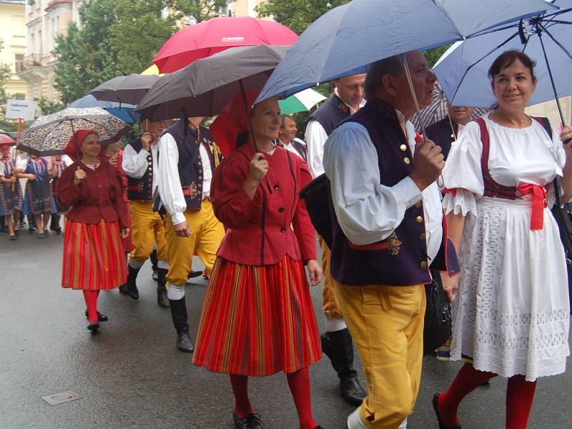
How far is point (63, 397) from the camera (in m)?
4.371
